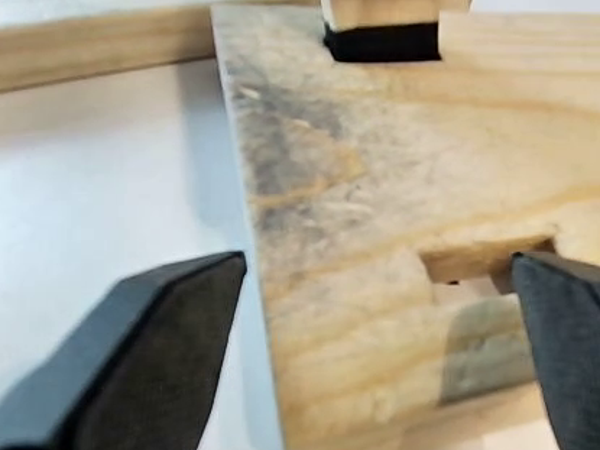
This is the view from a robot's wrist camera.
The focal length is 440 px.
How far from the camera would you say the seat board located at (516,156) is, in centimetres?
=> 12.3 cm
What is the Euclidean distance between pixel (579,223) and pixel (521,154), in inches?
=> 1.1 in
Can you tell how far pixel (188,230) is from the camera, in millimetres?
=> 135 mm
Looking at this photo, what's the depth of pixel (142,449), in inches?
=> 2.5 in
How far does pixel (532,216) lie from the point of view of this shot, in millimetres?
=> 109 mm
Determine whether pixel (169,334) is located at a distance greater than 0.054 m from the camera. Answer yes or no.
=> yes
